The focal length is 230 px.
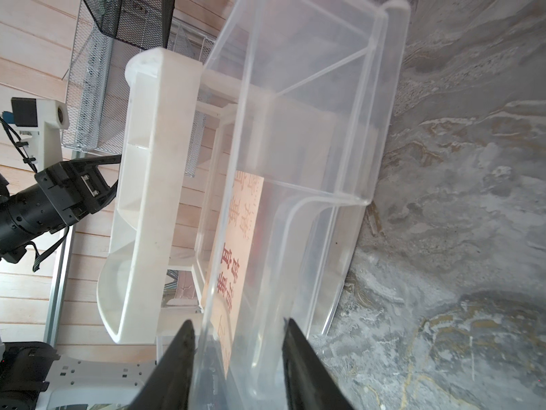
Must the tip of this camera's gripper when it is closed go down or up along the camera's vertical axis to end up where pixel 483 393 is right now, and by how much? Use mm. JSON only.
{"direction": "down", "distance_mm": 67}

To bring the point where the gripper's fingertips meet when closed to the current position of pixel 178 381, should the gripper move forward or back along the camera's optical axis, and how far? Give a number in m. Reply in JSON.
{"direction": "back", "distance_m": 0.034}

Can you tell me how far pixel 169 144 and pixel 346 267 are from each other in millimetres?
231

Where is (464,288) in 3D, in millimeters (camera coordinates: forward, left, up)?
(193, -139, -58)

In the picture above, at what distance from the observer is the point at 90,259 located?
0.669 meters

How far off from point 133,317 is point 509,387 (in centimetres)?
27.0

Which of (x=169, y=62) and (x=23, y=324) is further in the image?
(x=23, y=324)

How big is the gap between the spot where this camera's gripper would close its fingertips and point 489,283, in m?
0.182

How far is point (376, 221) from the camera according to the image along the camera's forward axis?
0.864 ft

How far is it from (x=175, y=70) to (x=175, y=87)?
0.49 inches

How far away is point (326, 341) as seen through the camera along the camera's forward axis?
0.957ft

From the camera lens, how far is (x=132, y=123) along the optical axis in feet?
0.691

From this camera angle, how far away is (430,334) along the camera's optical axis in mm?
206

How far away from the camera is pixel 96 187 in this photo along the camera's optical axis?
0.256 meters

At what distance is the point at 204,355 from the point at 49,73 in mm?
770

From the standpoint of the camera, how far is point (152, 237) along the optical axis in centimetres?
18.0

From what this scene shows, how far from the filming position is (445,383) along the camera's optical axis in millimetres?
192

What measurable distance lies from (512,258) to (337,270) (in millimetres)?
146

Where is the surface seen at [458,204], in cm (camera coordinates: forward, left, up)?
(20.4, -14.4, 0.1)

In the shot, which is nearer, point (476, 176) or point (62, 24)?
point (476, 176)

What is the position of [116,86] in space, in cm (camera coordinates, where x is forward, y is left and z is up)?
(52.0, 39.2, 27.7)

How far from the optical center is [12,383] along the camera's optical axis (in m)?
0.298

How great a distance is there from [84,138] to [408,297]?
27.01 inches

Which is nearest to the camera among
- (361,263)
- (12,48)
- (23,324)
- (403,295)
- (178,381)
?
(178,381)

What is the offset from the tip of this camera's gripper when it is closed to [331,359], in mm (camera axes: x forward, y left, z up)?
(187, -79, -118)

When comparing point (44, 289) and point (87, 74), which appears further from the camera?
point (44, 289)

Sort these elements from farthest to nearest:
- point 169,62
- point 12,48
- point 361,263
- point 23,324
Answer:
1. point 23,324
2. point 12,48
3. point 361,263
4. point 169,62
